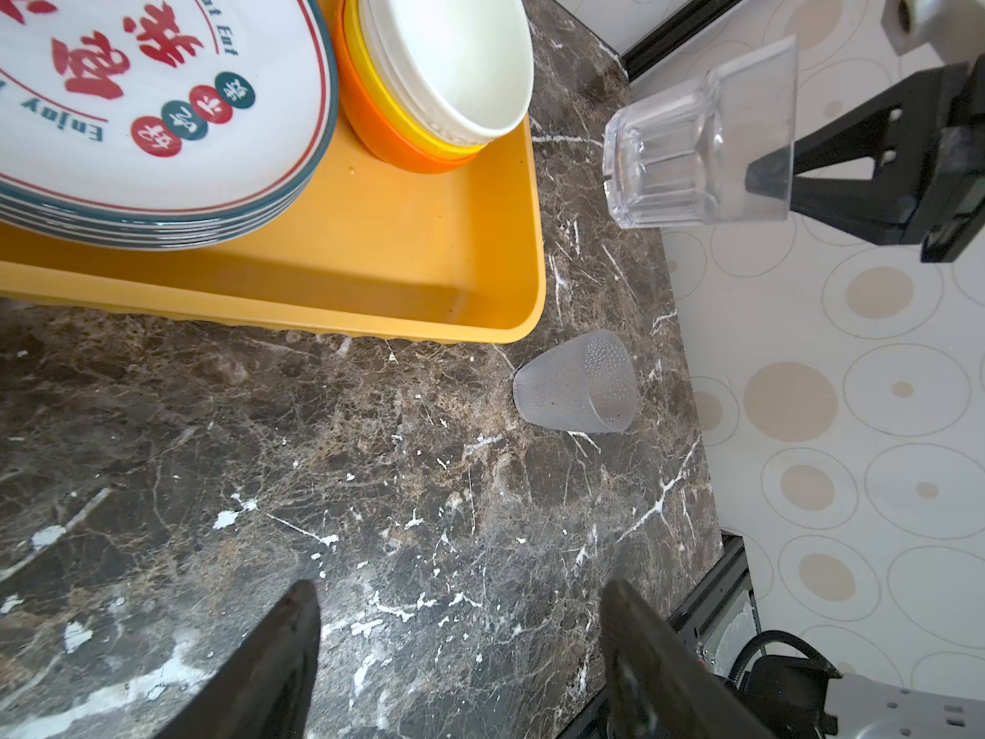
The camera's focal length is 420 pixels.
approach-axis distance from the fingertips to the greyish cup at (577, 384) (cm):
19.7
